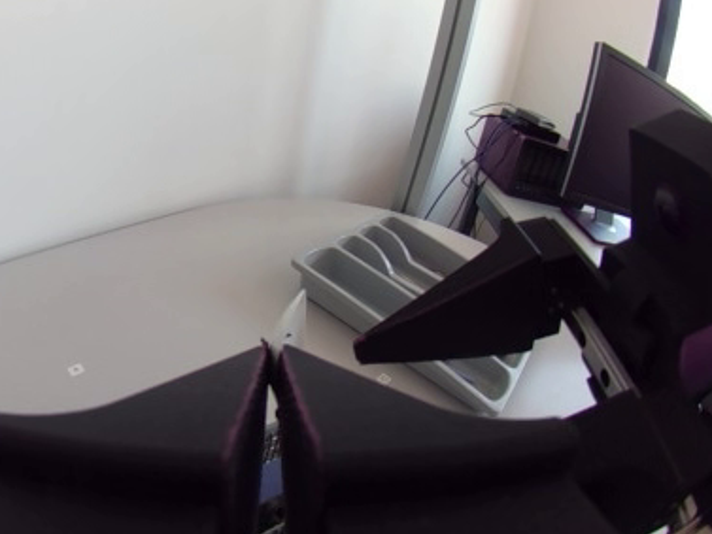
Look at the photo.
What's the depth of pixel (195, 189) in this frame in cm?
about 77.0 centimetres

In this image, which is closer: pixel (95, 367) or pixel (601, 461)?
pixel (601, 461)

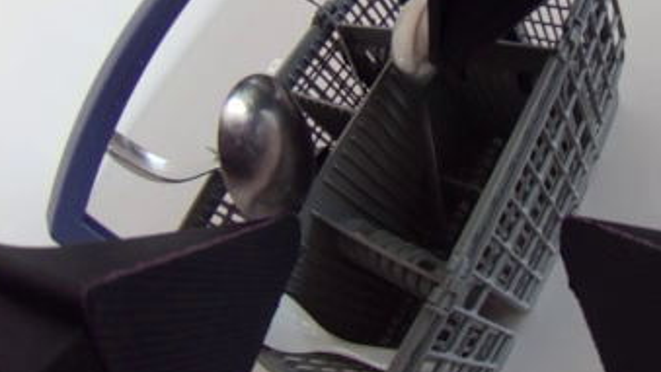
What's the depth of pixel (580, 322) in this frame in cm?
about 19.9 centimetres

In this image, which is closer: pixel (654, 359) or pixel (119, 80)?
pixel (654, 359)

